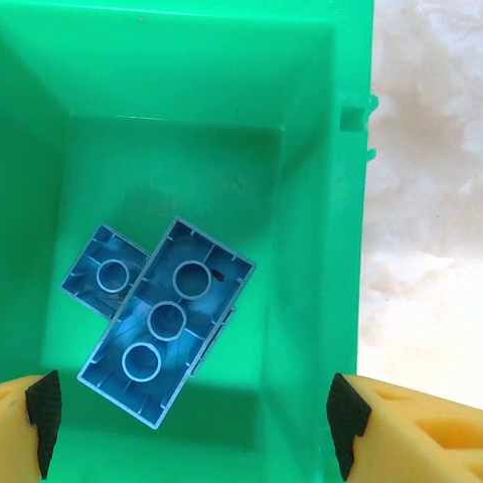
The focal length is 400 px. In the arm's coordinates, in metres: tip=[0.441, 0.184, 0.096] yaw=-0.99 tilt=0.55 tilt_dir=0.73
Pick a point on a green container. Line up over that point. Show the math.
Green container: pixel (131, 115)
Going straight down, the gripper lands at: (201, 363)
Offset right in the image ≈ -0.033 m
Offset up in the image ≈ 0.102 m
Image right, in the arm's axes = (cos(yaw), sin(yaw)) = (cos(-0.99), sin(-0.99)) = (0.549, -0.836)
Image up, in the arm's axes = (-sin(yaw), cos(yaw)) = (0.836, 0.549)
Move = offset right · image right + offset up · image up = -0.033 · (0.549, -0.836) + 0.102 · (0.836, 0.549) = (0.067, 0.084) m
New position = tip + move = (0.441, 0.184) + (0.067, 0.084) = (0.508, 0.268) m
Length of the move = √(0.067² + 0.084²) = 0.107 m
Lined up before the move (within 0.02 m)? 0.107 ≥ 0.02, so no
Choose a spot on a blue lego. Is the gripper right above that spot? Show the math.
Blue lego: pixel (171, 317)
Going straight down, the gripper lands at: (201, 363)
Offset right in the image ≈ -0.010 m
Offset up in the image ≈ 0.015 m
Image right, in the arm's axes = (cos(yaw), sin(yaw)) = (cos(-0.99), sin(-0.99)) = (0.549, -0.836)
Image up, in the arm's axes = (-sin(yaw), cos(yaw)) = (0.836, 0.549)
Move = offset right · image right + offset up · image up = -0.010 · (0.549, -0.836) + 0.015 · (0.836, 0.549) = (0.007, 0.017) m
New position = tip + move = (0.441, 0.184) + (0.007, 0.017) = (0.448, 0.201) m
Length of the move = √(0.007² + 0.017²) = 0.018 m
Lined up (within 0.02 m)? 0.018 < 0.02, so yes
